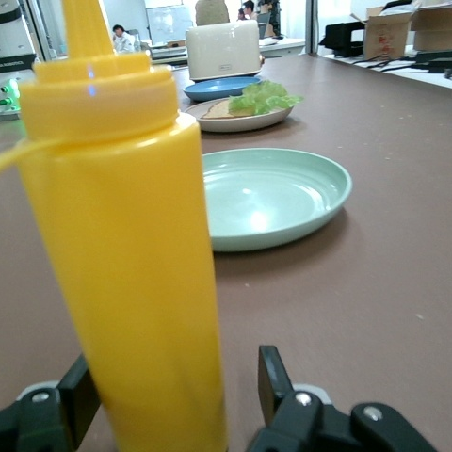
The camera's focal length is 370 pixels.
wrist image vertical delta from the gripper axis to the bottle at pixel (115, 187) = Up by 7.8 cm
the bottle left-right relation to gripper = Left
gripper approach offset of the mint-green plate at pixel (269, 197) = 19.6 cm
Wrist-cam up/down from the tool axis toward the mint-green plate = Up
